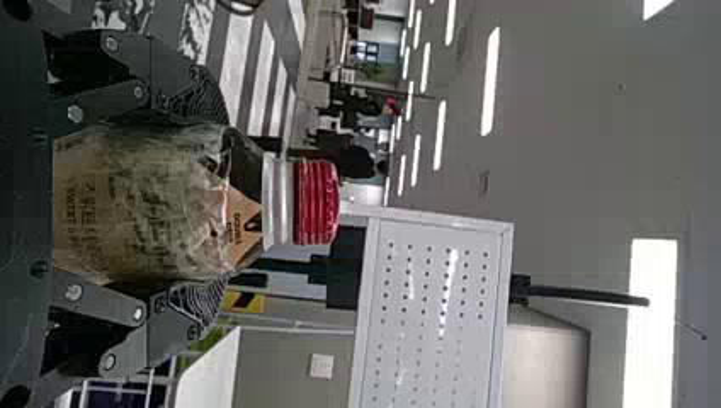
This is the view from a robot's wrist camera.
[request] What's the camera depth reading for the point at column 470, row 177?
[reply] 15.4 feet
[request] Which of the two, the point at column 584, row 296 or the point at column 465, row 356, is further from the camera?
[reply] the point at column 584, row 296
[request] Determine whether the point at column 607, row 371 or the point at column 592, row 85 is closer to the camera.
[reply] the point at column 607, row 371
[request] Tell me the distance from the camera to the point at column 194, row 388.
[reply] 3.9 feet
